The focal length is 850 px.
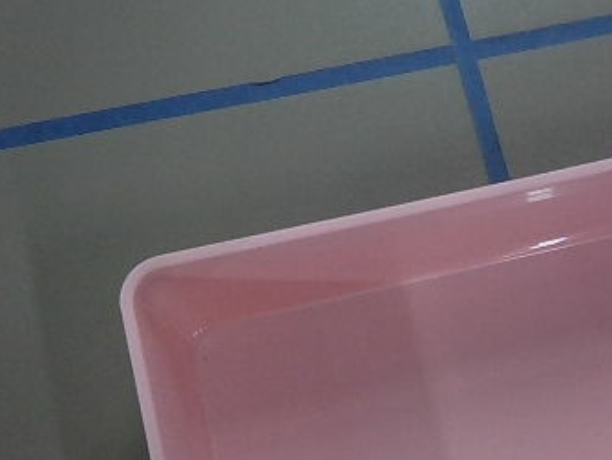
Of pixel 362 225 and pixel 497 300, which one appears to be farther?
pixel 497 300

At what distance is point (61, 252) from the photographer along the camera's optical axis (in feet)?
1.253

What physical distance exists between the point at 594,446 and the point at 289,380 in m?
0.134

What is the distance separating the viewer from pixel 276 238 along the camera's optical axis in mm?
281

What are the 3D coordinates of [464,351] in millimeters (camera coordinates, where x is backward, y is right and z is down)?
(-369, 70, 53)

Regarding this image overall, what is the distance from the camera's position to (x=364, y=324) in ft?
1.219

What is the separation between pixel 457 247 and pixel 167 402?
131 mm

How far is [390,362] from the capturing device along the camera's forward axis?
368 mm

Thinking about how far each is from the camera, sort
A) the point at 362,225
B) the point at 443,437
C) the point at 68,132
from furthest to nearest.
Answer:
1. the point at 68,132
2. the point at 443,437
3. the point at 362,225

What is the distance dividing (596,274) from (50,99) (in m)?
0.263

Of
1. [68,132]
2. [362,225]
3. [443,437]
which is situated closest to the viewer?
[362,225]

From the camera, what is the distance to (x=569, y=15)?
41.3 cm

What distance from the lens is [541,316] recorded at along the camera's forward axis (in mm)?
374

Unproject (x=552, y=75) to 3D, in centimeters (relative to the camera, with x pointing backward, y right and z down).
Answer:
(-40.6, 11.8, -7.4)

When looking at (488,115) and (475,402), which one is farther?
(488,115)

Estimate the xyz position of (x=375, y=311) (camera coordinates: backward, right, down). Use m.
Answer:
(-0.373, 0.031, 0.036)

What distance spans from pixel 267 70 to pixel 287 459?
179 mm

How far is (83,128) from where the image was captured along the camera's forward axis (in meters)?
0.396

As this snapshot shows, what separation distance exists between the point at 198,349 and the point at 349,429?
74mm

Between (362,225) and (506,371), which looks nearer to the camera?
(362,225)

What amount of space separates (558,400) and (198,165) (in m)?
0.192

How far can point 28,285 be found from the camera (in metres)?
0.378

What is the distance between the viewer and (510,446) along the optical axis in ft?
1.181
